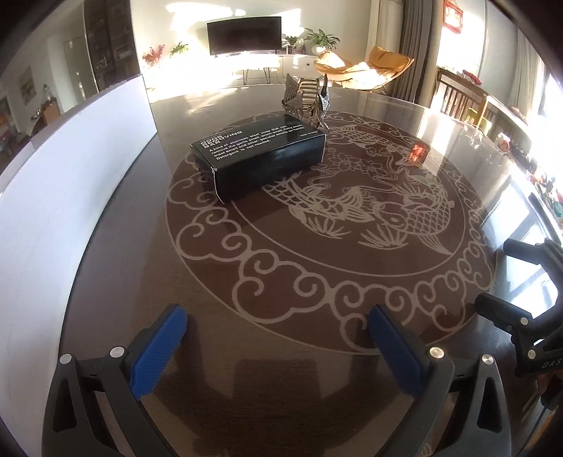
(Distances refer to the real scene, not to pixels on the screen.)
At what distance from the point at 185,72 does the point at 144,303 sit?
9.735 feet

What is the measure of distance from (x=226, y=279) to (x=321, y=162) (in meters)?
0.139

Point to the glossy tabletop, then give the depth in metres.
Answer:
(317, 288), 0.120 metres

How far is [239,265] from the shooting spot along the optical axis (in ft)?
0.425

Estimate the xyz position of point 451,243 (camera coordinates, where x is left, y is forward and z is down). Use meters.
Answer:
(-0.148, 0.138, 0.000)

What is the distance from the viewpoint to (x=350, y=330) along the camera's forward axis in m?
0.105

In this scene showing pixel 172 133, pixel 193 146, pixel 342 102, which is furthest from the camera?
pixel 342 102

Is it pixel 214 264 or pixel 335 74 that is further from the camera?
pixel 335 74

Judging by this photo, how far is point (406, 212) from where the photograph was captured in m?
0.156

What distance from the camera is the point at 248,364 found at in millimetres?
96

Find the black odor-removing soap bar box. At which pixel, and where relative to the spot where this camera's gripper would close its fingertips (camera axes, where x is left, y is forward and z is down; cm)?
(259, 160), offset (1.2, 1.6, -9.4)

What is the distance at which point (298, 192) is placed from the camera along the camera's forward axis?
0.167m

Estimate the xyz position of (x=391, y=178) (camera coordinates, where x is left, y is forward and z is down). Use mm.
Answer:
(-113, 182, -63)

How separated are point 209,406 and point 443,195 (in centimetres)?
26.3

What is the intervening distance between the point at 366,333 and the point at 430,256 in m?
0.081

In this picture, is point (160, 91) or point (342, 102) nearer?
point (342, 102)

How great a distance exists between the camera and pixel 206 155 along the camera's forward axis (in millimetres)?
143

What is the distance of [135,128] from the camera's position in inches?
7.85

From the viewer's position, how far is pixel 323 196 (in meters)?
0.164
